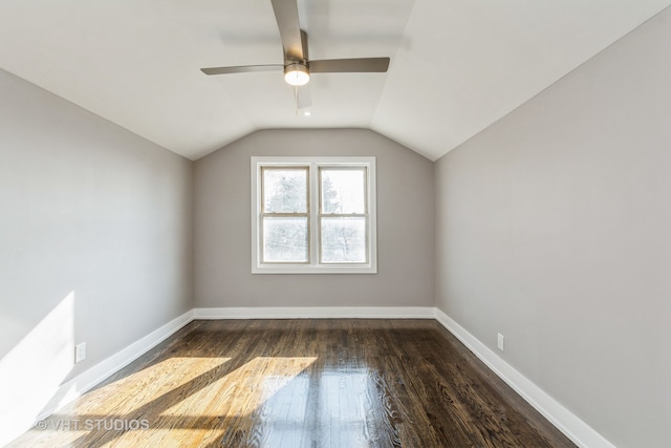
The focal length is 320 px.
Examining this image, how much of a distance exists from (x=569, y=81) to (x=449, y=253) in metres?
2.39

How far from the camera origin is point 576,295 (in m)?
1.93

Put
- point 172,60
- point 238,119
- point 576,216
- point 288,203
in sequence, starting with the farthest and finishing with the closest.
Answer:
point 288,203 → point 238,119 → point 172,60 → point 576,216

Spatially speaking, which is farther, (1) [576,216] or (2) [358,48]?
(2) [358,48]

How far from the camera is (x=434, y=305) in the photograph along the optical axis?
4.45 m

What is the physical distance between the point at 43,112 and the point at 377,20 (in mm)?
2359

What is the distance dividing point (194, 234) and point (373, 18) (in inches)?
139

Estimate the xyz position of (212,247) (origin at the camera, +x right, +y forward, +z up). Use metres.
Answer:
(-1.70, 4.45, -0.32)

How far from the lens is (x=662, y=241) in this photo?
143 cm

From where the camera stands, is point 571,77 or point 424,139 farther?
point 424,139

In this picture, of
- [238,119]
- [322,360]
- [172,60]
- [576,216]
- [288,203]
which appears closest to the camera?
[576,216]

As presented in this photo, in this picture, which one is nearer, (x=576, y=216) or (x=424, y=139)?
(x=576, y=216)

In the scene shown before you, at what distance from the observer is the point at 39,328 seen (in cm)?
215

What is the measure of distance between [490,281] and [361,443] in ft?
6.00

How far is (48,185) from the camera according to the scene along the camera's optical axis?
2.23 metres

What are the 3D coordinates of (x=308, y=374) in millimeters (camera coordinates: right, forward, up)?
(-233, 2807, -1304)

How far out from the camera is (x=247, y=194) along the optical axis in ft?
14.7

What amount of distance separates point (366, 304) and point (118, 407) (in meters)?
2.93

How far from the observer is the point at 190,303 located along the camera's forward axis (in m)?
4.37

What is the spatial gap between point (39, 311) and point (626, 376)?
3476mm

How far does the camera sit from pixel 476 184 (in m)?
3.26

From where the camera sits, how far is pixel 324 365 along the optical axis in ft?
9.73

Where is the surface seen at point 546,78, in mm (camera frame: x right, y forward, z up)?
(1366, 2086, 942)
